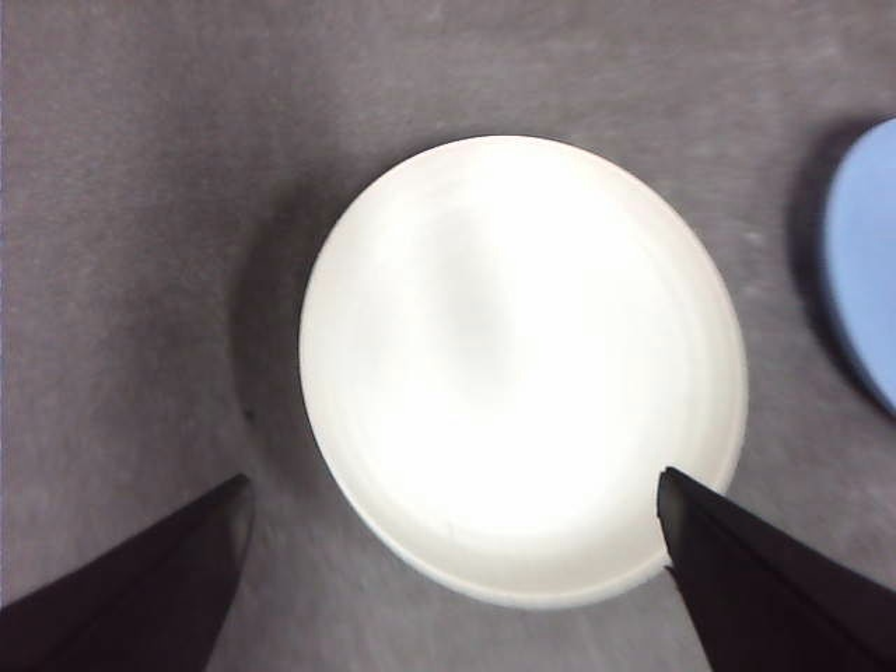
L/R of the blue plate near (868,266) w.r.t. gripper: Right.
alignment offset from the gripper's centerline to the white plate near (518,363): 27 mm to the right / 45 mm down.
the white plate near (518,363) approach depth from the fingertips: 170 mm.
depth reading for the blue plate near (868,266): 355 mm.
